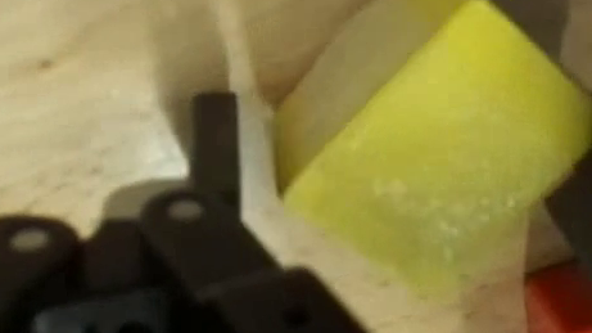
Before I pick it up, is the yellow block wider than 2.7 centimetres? yep
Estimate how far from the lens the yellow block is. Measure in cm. ~13.5 centimetres
